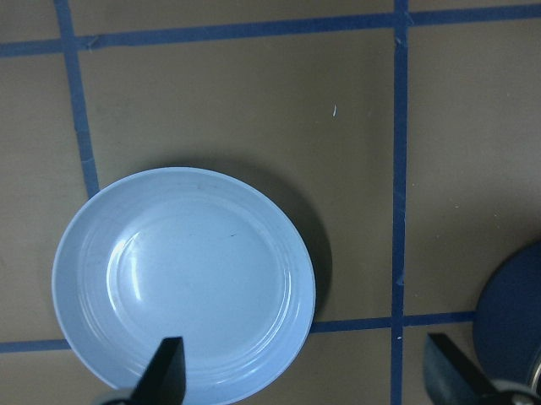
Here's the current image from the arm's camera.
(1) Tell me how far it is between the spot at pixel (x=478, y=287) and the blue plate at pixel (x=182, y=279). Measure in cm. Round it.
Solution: About 25 centimeters apart.
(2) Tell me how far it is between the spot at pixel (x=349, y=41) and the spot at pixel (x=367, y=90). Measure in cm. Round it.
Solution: About 4 centimeters apart.
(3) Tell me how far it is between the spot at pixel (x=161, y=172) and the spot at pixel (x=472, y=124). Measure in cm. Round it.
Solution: About 24 centimeters apart.
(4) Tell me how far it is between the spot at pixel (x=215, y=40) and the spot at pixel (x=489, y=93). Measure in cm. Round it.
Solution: About 20 centimeters apart.
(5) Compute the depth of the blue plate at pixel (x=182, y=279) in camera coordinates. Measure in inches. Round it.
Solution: Around 13 inches.
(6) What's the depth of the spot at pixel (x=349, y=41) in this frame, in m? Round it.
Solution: About 0.28 meters.
